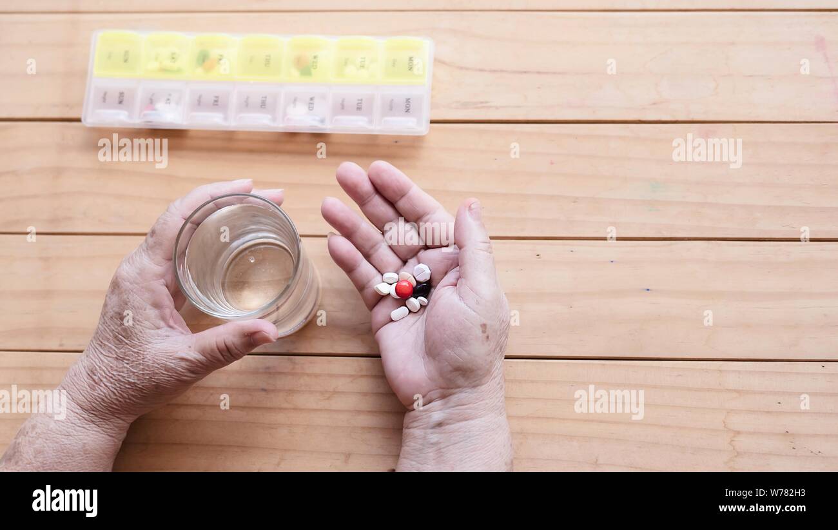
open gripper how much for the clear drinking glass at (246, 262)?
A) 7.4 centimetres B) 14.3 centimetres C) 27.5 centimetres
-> A
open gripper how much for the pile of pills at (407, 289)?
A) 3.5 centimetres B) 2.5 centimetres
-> A
